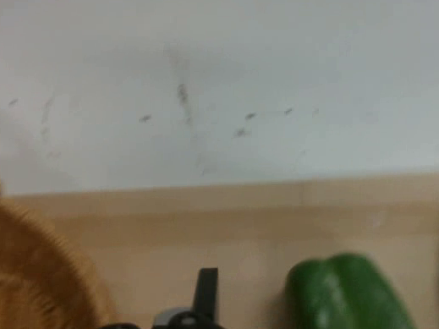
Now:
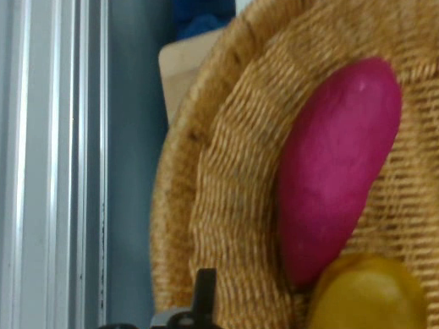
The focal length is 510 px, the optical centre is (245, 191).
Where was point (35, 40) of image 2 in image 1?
out of view
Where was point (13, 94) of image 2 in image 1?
out of view
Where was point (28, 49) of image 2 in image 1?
out of view
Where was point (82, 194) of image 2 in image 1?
out of view
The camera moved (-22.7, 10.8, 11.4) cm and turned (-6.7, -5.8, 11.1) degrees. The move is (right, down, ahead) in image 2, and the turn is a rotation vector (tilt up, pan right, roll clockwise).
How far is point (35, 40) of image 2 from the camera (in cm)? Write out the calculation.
Match in image 1: out of view, so can't triangulate
Depth by eye ≈ 37.4 cm
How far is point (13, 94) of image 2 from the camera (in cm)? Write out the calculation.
Match in image 1: out of view, so can't triangulate
Depth by eye ≈ 36.7 cm
